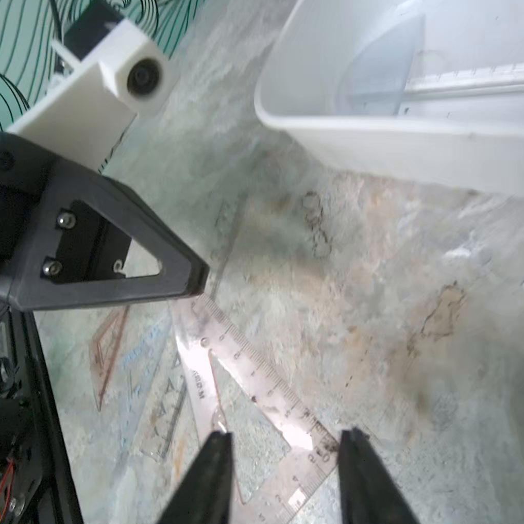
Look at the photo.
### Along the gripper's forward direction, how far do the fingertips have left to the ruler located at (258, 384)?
9.3 cm

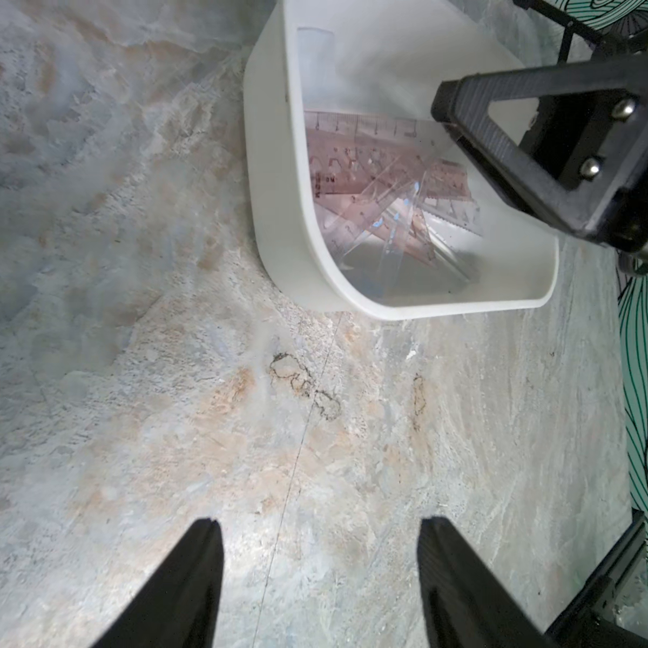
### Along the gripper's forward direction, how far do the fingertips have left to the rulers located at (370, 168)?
19.7 cm

